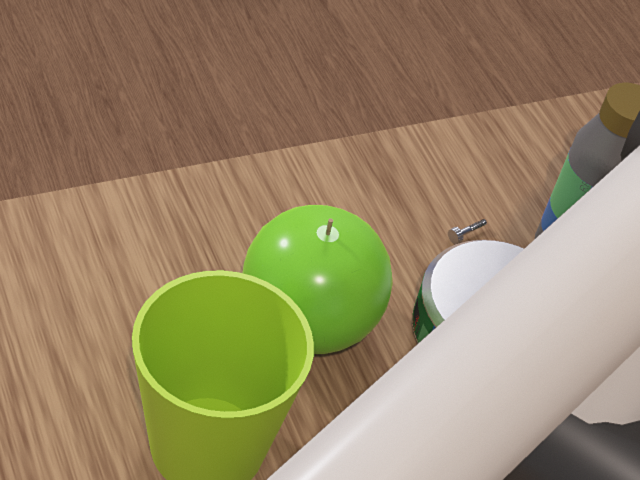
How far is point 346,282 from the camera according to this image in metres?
0.643

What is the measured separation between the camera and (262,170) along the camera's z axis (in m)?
0.777

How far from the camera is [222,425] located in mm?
559

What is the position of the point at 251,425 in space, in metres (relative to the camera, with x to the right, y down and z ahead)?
(-0.030, 0.082, 0.565)

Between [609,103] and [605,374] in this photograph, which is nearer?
[605,374]

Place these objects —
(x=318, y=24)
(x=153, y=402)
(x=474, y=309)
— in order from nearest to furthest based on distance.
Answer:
1. (x=474, y=309)
2. (x=153, y=402)
3. (x=318, y=24)

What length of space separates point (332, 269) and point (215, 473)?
0.382 feet

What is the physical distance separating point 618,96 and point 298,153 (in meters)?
0.203

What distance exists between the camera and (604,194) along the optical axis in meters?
0.393

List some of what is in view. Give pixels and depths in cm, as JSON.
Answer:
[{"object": "bolt", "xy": [459, 234], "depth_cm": 75.4}]

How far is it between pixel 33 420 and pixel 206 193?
0.599 feet

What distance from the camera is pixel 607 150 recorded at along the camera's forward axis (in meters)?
0.693

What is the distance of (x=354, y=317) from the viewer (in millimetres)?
649

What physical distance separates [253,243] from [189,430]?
0.132 meters

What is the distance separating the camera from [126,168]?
1.961m

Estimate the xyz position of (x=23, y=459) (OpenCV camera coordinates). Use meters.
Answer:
(-0.144, 0.107, 0.624)

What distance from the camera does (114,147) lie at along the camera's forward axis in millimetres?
1986

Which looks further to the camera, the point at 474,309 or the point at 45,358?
the point at 45,358
